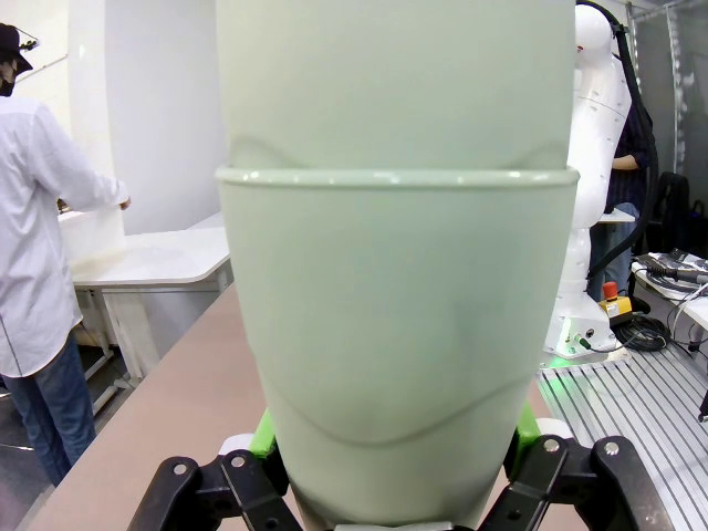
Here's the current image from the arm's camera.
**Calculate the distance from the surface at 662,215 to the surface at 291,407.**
3.10 metres

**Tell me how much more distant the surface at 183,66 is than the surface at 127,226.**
0.40 metres

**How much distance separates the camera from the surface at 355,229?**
0.06 metres

